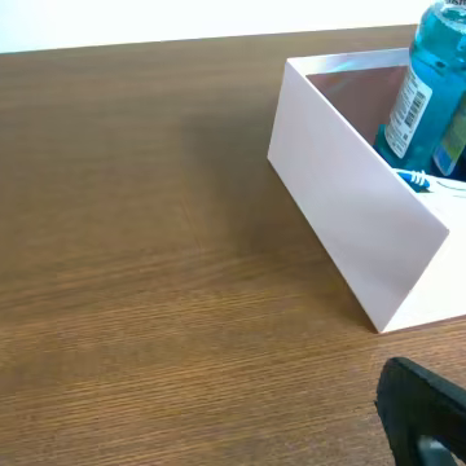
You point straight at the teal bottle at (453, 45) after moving 7 inches right and 2 inches up.
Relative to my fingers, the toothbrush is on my right.
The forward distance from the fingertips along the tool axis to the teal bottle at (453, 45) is 9 inches.
